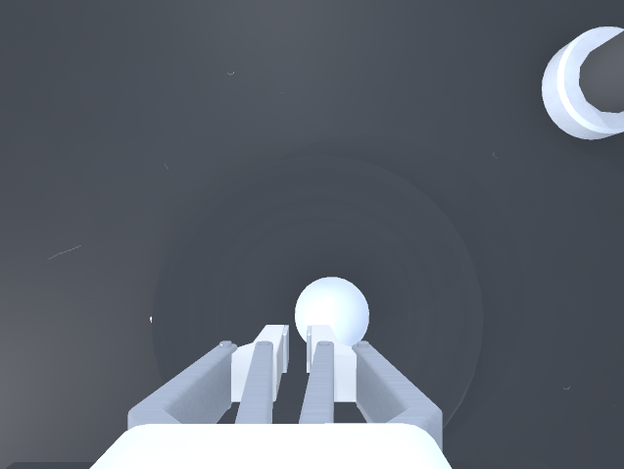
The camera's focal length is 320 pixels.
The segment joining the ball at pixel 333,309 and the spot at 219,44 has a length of 0.24 meters.
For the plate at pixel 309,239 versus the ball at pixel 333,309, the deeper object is the plate.
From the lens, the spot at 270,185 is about 0.26 meters away.
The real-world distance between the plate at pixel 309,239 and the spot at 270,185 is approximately 0.06 meters.
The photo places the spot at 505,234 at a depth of 0.28 meters.
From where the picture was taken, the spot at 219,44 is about 0.27 meters away.
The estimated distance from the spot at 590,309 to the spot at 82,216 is 0.45 meters.
